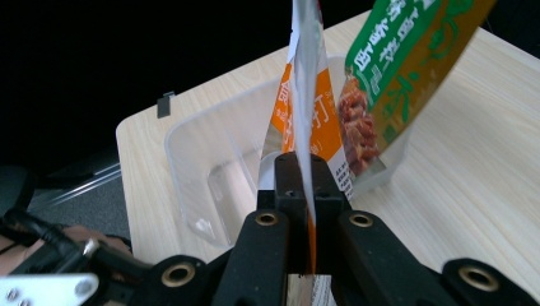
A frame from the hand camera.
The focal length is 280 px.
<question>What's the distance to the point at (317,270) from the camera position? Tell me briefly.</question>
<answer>About 7.7 centimeters.</answer>
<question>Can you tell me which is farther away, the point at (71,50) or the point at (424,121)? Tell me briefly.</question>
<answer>The point at (71,50).</answer>
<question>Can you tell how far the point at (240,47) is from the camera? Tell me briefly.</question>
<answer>Estimated at 93.3 centimeters.</answer>
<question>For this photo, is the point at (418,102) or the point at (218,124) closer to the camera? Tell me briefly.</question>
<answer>Closer: the point at (418,102)</answer>
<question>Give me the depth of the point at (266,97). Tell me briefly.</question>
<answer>I'd say 33.1 centimeters.</answer>
